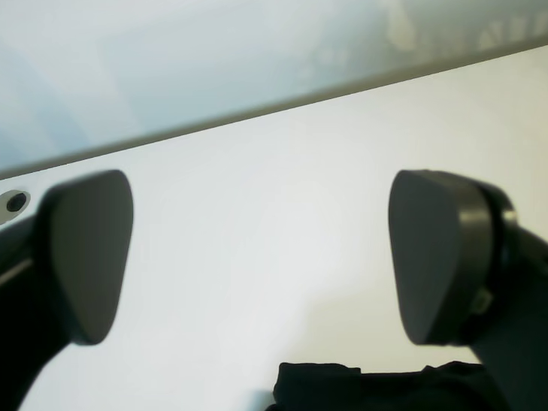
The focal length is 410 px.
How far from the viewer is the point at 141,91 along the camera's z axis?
2.058 feet

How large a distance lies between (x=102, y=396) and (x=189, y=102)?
441mm

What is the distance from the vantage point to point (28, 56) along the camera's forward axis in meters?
0.59

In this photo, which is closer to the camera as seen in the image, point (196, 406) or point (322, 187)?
point (196, 406)

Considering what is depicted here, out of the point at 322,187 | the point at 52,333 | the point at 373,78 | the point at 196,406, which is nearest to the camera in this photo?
the point at 52,333

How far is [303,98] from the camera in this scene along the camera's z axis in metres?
0.64

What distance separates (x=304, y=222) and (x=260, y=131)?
0.601 ft

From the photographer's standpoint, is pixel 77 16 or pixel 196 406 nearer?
pixel 196 406

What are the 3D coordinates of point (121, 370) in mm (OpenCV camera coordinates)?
(-133, 145, 350)

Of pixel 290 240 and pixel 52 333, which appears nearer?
pixel 52 333

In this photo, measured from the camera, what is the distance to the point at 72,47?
1.922ft

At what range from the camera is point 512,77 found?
1.563 feet

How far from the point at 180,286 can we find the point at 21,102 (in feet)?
1.50

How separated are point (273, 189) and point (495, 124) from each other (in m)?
0.24

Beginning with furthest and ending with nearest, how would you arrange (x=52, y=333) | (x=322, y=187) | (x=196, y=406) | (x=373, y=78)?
(x=373, y=78) > (x=322, y=187) > (x=196, y=406) > (x=52, y=333)

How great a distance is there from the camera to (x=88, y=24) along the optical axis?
22.25 inches

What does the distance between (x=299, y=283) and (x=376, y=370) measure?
10.1 centimetres

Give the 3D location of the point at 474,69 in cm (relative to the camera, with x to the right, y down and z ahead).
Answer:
(24.6, -16.7, 50.9)

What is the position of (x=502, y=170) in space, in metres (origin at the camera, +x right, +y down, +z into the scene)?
(0.212, -0.032, 0.382)

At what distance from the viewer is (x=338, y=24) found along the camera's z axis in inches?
22.31

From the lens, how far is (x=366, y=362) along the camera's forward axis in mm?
294

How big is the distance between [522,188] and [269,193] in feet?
0.80

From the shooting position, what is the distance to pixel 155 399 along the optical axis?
32.1cm
